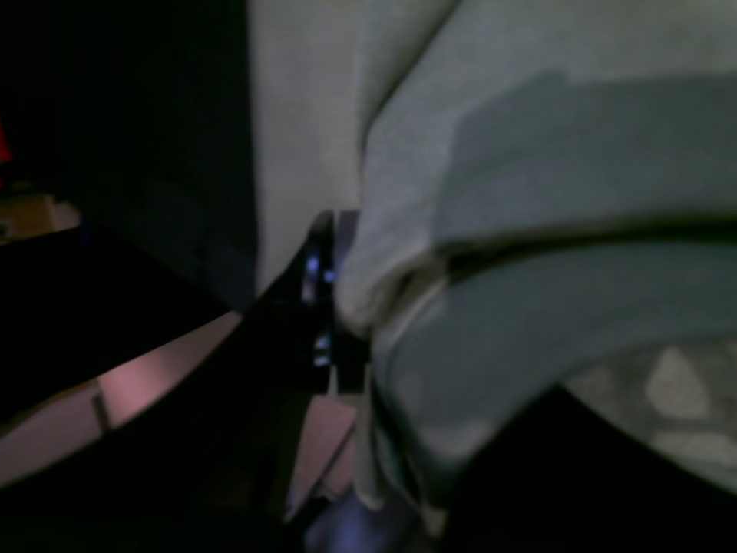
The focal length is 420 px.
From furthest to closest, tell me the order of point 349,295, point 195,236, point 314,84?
1. point 195,236
2. point 314,84
3. point 349,295

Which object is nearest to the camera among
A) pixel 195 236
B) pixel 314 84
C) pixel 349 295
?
pixel 349 295

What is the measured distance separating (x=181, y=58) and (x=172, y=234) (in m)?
0.11

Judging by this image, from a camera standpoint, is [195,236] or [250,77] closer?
[250,77]

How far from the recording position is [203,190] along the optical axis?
0.771ft

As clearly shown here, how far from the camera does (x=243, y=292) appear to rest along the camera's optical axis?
250 mm

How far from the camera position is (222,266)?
0.25m

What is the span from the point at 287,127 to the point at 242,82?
31mm

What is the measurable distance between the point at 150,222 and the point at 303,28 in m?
0.18

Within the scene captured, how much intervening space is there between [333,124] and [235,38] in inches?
2.44

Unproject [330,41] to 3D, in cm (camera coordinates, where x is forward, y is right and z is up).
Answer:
(15.5, -1.4, 8.7)

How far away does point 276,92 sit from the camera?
0.18 meters

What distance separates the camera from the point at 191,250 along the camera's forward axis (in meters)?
0.27

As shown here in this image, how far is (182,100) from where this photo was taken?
216mm

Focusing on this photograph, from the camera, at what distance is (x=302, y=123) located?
0.581 feet

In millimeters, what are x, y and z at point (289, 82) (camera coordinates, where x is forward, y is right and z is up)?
(173, -33, 80)

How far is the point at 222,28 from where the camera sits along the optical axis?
18.2 centimetres

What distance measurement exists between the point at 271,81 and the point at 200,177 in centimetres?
8.0

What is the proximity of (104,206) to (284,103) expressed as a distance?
213 millimetres

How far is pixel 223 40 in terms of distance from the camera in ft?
0.60

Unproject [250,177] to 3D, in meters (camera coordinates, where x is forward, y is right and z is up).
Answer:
(0.209, -0.058, 0.049)

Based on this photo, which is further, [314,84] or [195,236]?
[195,236]
